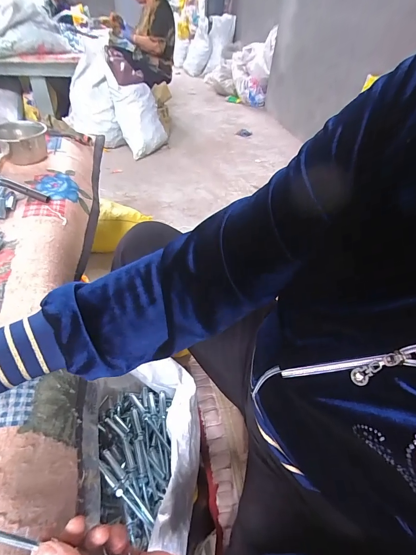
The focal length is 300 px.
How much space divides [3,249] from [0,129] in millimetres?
410

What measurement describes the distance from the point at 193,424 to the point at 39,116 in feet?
7.995

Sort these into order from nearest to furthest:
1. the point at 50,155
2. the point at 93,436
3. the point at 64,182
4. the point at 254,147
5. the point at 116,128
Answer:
the point at 93,436, the point at 64,182, the point at 50,155, the point at 116,128, the point at 254,147

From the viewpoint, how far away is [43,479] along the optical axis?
0.263m

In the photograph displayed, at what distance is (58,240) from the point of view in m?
0.511

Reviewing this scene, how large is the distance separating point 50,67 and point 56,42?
0.291 metres

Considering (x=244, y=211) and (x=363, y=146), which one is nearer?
(x=363, y=146)

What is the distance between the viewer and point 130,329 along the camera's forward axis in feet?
0.956

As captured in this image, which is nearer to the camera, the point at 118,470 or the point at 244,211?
the point at 244,211

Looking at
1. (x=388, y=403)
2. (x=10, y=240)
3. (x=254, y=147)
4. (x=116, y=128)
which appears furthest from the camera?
(x=254, y=147)

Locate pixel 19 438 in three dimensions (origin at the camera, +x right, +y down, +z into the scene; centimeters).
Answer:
(-18.3, 15.6, 27.2)

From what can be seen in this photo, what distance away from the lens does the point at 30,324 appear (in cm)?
27.6

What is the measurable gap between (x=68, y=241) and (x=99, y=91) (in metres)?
1.873

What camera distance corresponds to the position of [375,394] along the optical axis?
213 millimetres

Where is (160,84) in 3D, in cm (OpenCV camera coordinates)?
(-39.1, -154.8, 249.1)

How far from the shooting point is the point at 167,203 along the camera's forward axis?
5.538 feet

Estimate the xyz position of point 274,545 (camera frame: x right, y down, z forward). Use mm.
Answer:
(67, 274, 288)

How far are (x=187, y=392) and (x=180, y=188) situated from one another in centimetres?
157.1

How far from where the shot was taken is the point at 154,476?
0.427 metres

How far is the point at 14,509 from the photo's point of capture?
0.233 meters

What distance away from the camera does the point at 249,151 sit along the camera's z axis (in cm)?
251.2

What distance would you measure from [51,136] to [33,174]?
0.220 metres

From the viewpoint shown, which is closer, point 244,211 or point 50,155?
point 244,211
